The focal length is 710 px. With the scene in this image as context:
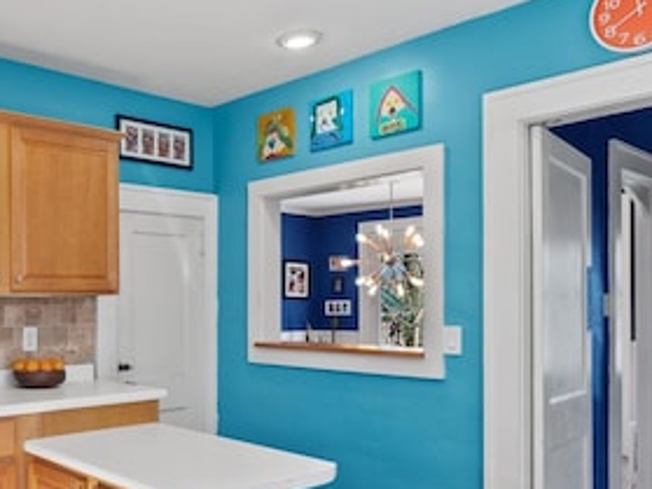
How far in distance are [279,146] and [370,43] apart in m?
0.77

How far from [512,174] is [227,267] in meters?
1.78

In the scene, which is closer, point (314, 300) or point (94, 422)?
point (94, 422)

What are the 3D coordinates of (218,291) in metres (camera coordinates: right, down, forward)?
(-0.67, 0.29, 4.36)

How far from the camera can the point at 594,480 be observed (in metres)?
3.92

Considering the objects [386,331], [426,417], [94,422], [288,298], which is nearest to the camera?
[94,422]

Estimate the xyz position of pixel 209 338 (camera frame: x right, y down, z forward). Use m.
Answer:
(-0.72, 0.58, 4.32)

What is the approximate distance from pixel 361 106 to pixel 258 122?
28.5 inches

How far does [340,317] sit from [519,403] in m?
4.56

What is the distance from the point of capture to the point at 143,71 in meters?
3.72

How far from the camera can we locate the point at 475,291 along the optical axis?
3.30 meters

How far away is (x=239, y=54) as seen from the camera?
3.60 m

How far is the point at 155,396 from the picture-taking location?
10.2 ft

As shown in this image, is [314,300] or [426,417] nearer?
[426,417]

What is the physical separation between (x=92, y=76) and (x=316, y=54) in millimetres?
1170

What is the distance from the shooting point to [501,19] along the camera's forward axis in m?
3.30

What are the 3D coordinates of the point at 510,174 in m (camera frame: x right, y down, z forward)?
(0.71, -0.27, 3.21)

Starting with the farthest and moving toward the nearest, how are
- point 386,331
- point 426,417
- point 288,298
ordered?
point 288,298
point 386,331
point 426,417

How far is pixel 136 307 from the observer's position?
3.91 m

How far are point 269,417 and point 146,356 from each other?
79 centimetres

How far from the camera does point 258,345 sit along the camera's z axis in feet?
13.5

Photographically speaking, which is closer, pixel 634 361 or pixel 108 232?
pixel 108 232

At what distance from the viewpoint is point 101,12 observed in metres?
2.97
